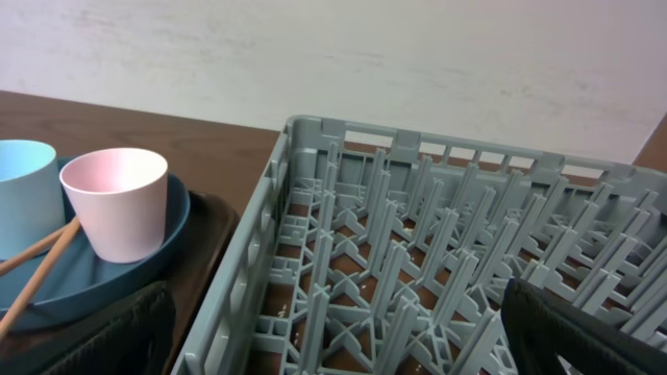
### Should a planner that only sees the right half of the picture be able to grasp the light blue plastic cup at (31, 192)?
No

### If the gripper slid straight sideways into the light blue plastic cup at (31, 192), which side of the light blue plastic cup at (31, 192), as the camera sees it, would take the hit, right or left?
Right

